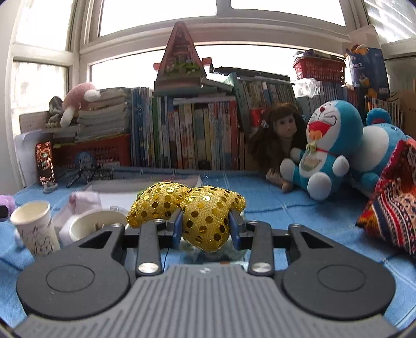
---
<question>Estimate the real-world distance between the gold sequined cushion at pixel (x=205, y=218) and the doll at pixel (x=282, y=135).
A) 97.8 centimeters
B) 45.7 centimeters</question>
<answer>B) 45.7 centimeters</answer>
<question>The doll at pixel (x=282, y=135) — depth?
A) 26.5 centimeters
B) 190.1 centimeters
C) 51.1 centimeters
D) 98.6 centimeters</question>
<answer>C) 51.1 centimeters</answer>
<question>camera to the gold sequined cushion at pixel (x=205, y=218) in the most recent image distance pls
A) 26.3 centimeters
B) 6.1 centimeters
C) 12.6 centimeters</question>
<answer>C) 12.6 centimeters</answer>
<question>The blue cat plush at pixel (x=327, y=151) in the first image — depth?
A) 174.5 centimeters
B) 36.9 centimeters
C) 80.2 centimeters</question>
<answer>B) 36.9 centimeters</answer>
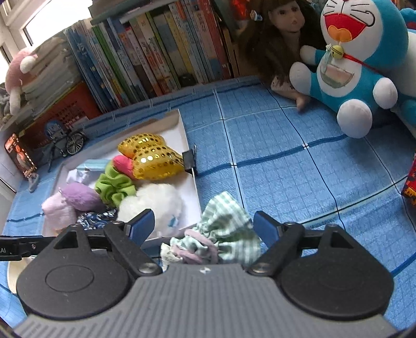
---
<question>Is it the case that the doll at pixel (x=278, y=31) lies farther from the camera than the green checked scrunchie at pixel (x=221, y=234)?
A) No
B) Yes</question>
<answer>B) Yes</answer>
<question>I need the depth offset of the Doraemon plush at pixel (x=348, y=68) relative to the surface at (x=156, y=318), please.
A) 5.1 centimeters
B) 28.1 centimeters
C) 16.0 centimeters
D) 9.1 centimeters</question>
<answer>C) 16.0 centimeters</answer>
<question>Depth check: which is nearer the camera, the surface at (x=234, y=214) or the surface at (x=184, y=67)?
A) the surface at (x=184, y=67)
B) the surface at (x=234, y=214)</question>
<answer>B) the surface at (x=234, y=214)</answer>
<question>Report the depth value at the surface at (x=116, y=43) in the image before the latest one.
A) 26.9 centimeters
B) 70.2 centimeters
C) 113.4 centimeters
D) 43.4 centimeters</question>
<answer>B) 70.2 centimeters</answer>
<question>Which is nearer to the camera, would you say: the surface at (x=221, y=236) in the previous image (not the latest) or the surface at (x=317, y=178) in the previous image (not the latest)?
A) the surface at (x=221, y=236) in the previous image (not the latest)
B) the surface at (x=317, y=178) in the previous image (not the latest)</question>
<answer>A) the surface at (x=221, y=236) in the previous image (not the latest)</answer>
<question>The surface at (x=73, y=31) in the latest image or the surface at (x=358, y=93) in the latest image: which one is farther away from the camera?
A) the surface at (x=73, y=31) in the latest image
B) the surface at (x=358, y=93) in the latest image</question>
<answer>A) the surface at (x=73, y=31) in the latest image</answer>
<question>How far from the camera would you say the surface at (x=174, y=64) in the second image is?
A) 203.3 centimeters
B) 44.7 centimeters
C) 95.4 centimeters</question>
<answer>B) 44.7 centimeters</answer>
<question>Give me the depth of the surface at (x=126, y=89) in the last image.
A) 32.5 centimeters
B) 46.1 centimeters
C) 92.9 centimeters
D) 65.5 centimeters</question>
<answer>B) 46.1 centimeters</answer>
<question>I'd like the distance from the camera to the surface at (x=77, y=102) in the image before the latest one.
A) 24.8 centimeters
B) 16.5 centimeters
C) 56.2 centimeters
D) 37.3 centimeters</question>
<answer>C) 56.2 centimeters</answer>
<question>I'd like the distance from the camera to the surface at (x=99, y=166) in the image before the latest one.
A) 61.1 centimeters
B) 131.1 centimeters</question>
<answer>A) 61.1 centimeters</answer>
